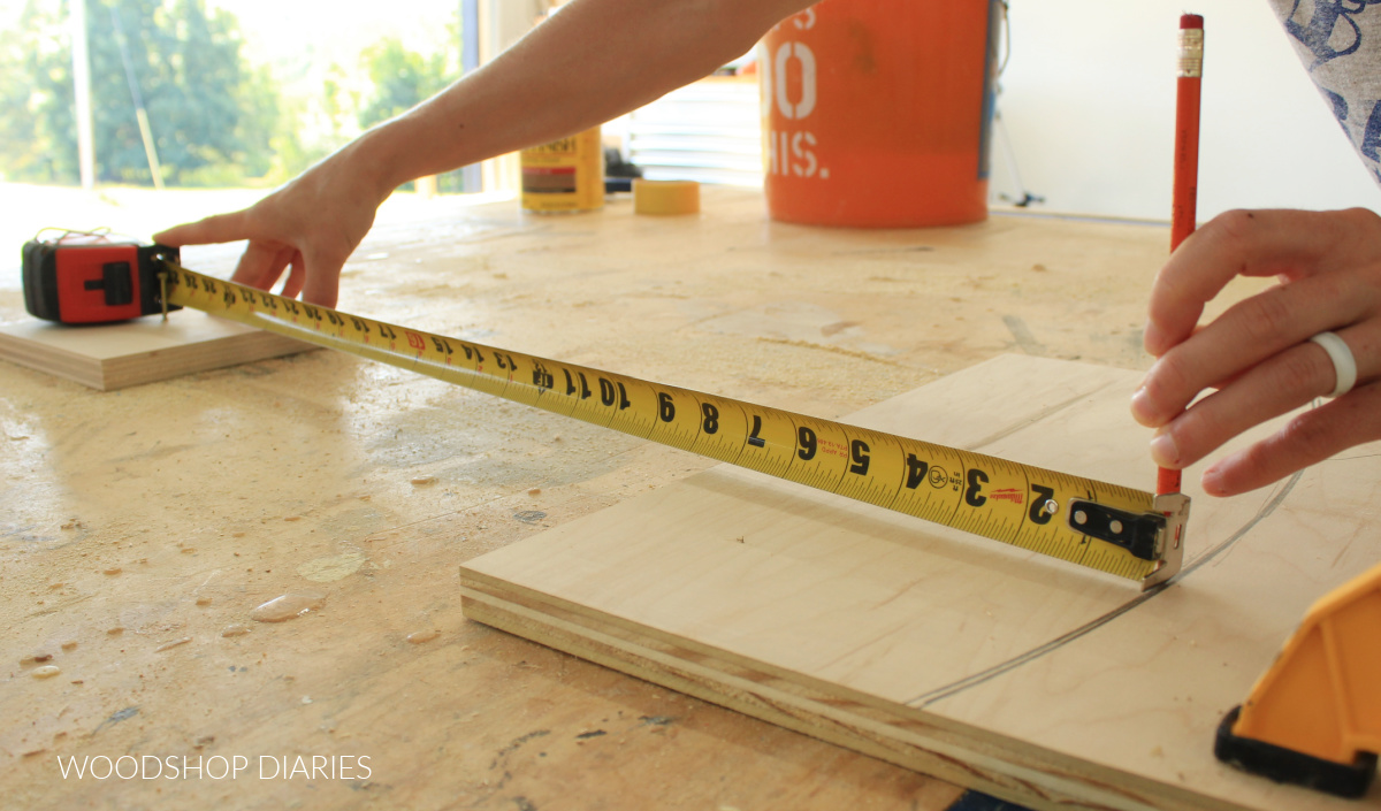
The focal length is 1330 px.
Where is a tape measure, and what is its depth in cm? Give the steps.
Location: (696, 425)
Opposite edges: (25, 251), (1176, 541)
Span in the image = sqrt((1176 - 25)^2 + (541 - 251)^2) = 1187 px
True span: about 49.8 cm
Depth = focal length * true span / span in the image = 1330 * 49.8 / 1187 = 55.8 cm
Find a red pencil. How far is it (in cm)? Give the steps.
Location: (1185, 163)
Opposite edges: (1165, 494), (1193, 14)
Span in the image = sqrt((1193 - 1165)^2 + (494 - 14)^2) = 481 px
True span: about 16.6 cm
Depth = focal length * true span / span in the image = 1330 * 16.6 / 481 = 45.9 cm
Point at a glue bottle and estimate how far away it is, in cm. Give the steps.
Location: (564, 174)
Opposite edges: (523, 203), (602, 150)
Span in the image = sqrt((602 - 523)^2 + (203 - 150)^2) = 95 px
True span: about 11.6 cm
Depth = focal length * true span / span in the image = 1330 * 11.6 / 95 = 162.4 cm
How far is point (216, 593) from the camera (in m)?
0.527
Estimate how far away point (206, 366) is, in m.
0.842
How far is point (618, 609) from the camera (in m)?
0.472
